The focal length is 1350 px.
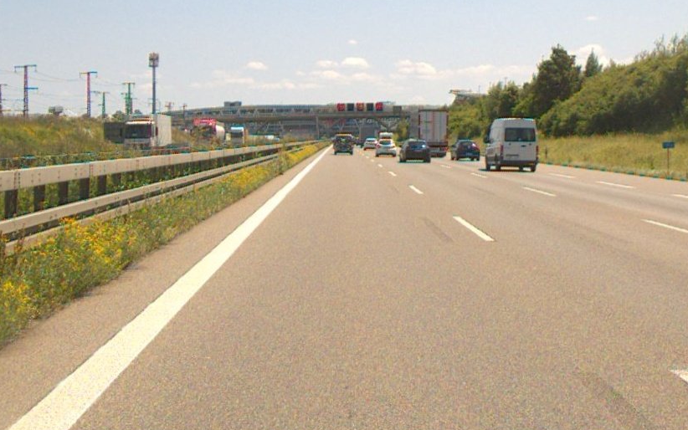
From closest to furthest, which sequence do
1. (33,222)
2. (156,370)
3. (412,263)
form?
(156,370), (33,222), (412,263)

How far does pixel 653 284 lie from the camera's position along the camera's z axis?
14.6 metres

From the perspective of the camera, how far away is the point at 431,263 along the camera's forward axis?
16946 millimetres

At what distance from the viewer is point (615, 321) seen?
38.2ft

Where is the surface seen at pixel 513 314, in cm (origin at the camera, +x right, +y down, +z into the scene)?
(151, 84, 1207)

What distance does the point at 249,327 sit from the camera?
1118 cm

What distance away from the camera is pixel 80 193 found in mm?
17457

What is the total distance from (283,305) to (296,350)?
2526mm

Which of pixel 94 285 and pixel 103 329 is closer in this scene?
pixel 103 329

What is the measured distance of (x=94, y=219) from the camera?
1460 centimetres

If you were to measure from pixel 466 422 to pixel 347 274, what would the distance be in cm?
788

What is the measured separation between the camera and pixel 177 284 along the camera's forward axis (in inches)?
557

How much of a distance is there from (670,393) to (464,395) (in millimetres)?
1276

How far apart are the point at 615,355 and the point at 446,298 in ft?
11.6

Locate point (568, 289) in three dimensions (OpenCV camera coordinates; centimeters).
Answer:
(234, 73, 1413)

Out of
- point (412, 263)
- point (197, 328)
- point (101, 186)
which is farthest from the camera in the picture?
point (101, 186)

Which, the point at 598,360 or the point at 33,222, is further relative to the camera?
the point at 33,222

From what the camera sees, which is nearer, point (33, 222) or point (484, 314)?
point (484, 314)

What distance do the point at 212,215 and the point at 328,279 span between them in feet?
38.0

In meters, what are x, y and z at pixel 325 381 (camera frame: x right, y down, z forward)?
(-0.12, 1.01, 8.68)

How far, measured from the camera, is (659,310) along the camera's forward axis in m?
12.4

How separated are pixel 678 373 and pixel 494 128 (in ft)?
200

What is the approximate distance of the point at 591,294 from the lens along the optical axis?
13647 millimetres
